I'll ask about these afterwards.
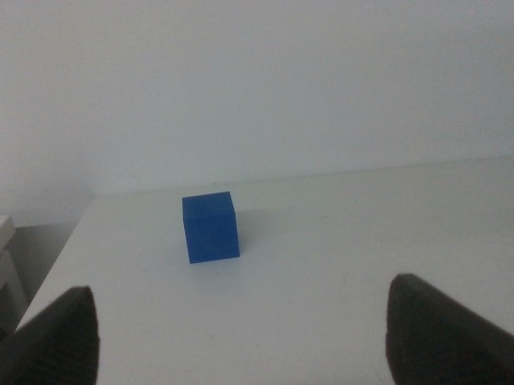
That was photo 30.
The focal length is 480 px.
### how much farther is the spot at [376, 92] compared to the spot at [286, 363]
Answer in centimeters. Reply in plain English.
From the viewpoint, the spot at [376, 92] is farther than the spot at [286, 363] by approximately 26.8cm.

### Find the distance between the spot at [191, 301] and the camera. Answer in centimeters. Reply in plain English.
The depth of the spot at [191, 301] is 43.0cm.

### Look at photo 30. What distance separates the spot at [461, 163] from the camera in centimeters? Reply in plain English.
Looking through the camera, the spot at [461, 163] is about 66.7cm away.

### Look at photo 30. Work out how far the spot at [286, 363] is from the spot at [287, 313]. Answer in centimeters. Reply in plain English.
distance from the spot at [286, 363] to the spot at [287, 313] is roughly 5.6cm

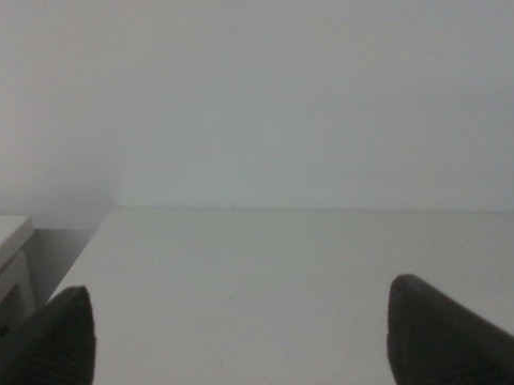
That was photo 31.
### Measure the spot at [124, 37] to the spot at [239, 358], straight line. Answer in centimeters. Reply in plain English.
The segment joining the spot at [124, 37] and the spot at [239, 358] has a length of 40.5cm.

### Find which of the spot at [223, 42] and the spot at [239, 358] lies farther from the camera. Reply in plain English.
Of the spot at [223, 42] and the spot at [239, 358], the more distant from the viewpoint is the spot at [223, 42].

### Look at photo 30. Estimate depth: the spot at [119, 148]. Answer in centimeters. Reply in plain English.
The z-distance from the camera to the spot at [119, 148] is 63.4cm.

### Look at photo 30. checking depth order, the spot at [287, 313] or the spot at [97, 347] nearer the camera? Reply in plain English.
Of the two, the spot at [287, 313] and the spot at [97, 347], the one nearest the camera is the spot at [97, 347].

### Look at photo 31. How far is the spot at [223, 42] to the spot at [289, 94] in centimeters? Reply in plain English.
The spot at [223, 42] and the spot at [289, 94] sit about 10.4cm from each other.

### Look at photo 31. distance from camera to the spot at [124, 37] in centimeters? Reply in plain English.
The camera sees the spot at [124, 37] at a depth of 58.5cm.

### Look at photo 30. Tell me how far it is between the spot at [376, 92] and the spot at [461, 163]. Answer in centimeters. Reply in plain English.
A straight line from the spot at [376, 92] to the spot at [461, 163] would be 15.6cm long.

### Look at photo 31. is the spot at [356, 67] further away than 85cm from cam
No.

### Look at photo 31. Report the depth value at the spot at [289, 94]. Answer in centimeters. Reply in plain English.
The z-distance from the camera to the spot at [289, 94] is 61.4cm.

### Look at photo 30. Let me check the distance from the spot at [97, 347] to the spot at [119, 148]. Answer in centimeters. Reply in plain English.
Straight-line distance, the spot at [97, 347] to the spot at [119, 148]: 54.4cm.

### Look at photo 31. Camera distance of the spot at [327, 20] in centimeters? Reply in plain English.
The distance from the camera to the spot at [327, 20] is 58.1cm.

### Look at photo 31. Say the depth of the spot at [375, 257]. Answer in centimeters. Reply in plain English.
The spot at [375, 257] has a depth from the camera of 55.5cm.

